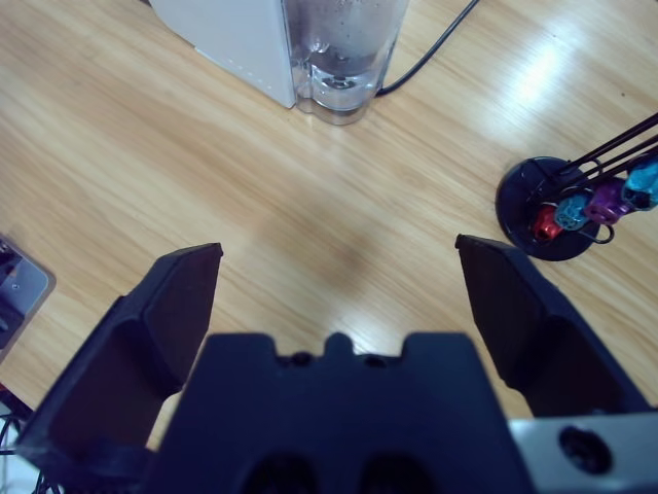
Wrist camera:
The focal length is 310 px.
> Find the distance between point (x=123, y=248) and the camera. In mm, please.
About 294 mm.
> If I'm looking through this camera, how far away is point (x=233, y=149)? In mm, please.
About 312 mm.
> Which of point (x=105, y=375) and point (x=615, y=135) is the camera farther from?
Point (x=615, y=135).
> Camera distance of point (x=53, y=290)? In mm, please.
About 285 mm.
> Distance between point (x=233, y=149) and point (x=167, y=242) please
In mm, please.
About 114 mm.
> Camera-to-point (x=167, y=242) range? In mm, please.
About 297 mm.
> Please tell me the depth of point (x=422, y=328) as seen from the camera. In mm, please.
About 298 mm.
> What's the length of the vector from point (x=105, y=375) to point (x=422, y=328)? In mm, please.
About 270 mm.
